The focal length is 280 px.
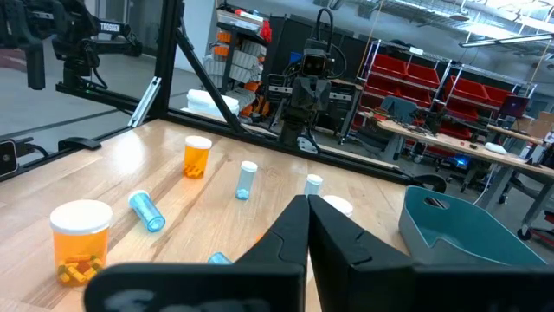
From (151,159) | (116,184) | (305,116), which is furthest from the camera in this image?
(305,116)

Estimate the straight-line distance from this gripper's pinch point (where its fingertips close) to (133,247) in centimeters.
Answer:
27.9

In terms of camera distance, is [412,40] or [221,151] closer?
[221,151]

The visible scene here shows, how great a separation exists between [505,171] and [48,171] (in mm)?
3473

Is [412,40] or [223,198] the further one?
[412,40]

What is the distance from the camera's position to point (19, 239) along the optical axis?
0.283m

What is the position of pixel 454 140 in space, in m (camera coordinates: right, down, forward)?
(1.714, -0.164, 2.700)

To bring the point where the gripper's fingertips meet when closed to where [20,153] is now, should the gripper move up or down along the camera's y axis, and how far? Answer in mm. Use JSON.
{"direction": "up", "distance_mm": 24}

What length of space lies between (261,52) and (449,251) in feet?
9.254

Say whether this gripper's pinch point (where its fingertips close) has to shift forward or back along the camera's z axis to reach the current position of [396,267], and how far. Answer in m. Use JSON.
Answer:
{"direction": "back", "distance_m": 0.068}

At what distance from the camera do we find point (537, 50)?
166.36 inches

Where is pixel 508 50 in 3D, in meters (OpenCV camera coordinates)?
(3.584, -1.663, 4.322)

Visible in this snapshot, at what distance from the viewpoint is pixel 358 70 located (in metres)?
4.113

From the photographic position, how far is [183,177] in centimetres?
49.3

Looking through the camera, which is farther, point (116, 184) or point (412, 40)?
point (412, 40)

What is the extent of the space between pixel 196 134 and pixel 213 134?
0.147 feet

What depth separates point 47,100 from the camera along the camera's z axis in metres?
2.916

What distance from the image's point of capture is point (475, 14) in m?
4.337

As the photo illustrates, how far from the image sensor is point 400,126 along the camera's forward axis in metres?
2.564

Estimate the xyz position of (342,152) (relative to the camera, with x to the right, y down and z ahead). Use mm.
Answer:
(195, -15, 850)

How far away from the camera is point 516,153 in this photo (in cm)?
318.4

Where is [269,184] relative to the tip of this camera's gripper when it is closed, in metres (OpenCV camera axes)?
(-0.027, 0.034, 0.448)

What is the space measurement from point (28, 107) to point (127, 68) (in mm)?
1681

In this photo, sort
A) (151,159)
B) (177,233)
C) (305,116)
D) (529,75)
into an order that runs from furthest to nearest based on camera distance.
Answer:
(529,75) → (305,116) → (151,159) → (177,233)

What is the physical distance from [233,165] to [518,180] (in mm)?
3699

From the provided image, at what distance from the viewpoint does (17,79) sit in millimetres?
3293

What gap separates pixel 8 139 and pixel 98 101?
1.492ft
